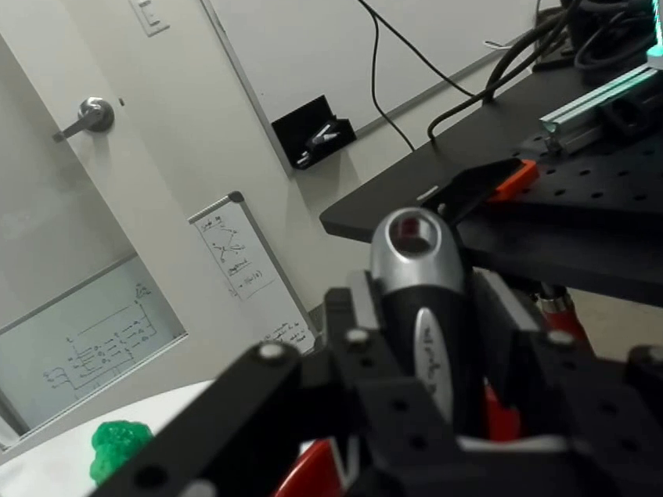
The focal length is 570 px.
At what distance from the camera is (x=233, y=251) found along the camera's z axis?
1.718m

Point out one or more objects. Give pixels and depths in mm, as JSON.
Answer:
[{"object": "spoon", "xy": [429, 324], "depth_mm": 148}]

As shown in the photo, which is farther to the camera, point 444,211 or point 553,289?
point 553,289

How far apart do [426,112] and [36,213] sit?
1203 millimetres

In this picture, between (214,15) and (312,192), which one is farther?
(312,192)

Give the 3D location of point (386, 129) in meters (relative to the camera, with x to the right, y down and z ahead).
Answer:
(0.173, -0.378, 1.829)

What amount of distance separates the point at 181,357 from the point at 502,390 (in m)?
1.599

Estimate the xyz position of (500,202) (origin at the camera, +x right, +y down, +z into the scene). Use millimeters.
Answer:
(113, -31, 387)

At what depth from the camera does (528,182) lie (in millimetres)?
393

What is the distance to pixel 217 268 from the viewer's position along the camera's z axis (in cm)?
162.5

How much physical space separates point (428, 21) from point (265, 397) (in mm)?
1872

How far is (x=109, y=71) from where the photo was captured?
4.886ft

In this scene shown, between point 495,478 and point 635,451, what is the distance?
0.078ft

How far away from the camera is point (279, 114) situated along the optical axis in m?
1.692

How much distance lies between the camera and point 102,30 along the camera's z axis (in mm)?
1461

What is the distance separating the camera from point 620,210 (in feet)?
1.054

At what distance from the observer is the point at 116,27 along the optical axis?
1.471m
